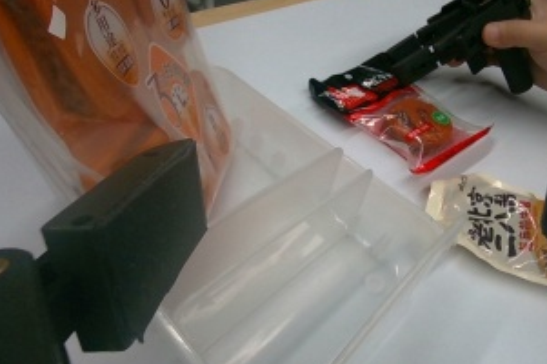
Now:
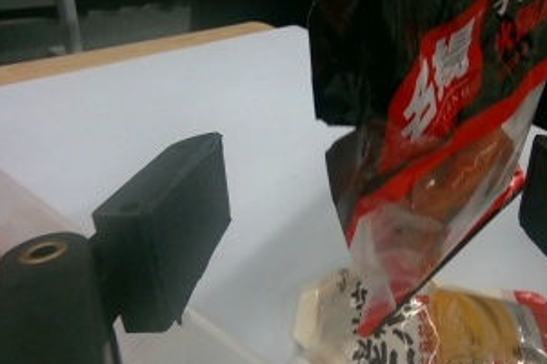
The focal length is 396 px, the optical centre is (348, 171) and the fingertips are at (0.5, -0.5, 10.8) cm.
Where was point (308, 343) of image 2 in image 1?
[436, 217]
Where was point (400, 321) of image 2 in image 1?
[505, 217]
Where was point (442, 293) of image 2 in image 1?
[539, 202]
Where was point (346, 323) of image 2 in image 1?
[463, 211]
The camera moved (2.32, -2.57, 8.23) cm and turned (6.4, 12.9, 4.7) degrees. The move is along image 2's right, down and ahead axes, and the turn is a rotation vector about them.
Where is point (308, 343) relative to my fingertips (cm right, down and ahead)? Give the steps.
Same point in image 1: (436, 217)
Lens distortion: small
Corrected for the turn = (436, 217) rotated by (-6.4, -12.9, -4.7) degrees = (351, 257)
Shift in y = 257 - 343 = -86 px
Pixels from centre = 257 - 171 = 86 px
Depth = (focal length * move down - pixels from centre * move ahead) / shift = (396 * (-2.57) - 86 * 8.23) / (-86) = (-1017.72 - 707.78) / (-86) = -1725.5 / (-86) = 20.1 cm
Right of the camera = (x - centre x) * depth / focal length = (308 - 348) * 20.1 / 396 = -2.0 cm
Down from the camera = (y - centre y) * depth / focal length = (343 - 171) * 20.1 / 396 = 8.7 cm
Offset = (right, down, depth) - fingertips = (-2.0, 8.7, 20.1) - (0.5, -0.5, 10.8) = (-2.5, 9.2, 9.3) cm
Is that point where the fingertips would close? no
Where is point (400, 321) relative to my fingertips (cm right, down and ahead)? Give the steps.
Same point in image 1: (505, 217)
Lens distortion: small
Corrected for the turn = (505, 217) rotated by (-6.4, -12.9, -4.7) degrees = (415, 249)
Shift in y = 249 - 321 = -72 px
Pixels from centre = 249 - 171 = 78 px
Depth = (focal length * move down - pixels from centre * move ahead) / shift = (396 * (-2.57) - 78 * 8.23) / (-72) = (-1017.72 - 641.94) / (-72) = -1659.66 / (-72) = 23.1 cm
Right of the camera = (x - centre x) * depth / focal length = (400 - 348) * 23.1 / 396 = 3.0 cm
Down from the camera = (y - centre y) * depth / focal length = (321 - 171) * 23.1 / 396 = 8.8 cm
Offset = (right, down, depth) - fingertips = (3.0, 8.8, 23.1) - (0.5, -0.5, 10.8) = (2.5, 9.3, 12.3) cm
Is that point where the fingertips would close? no
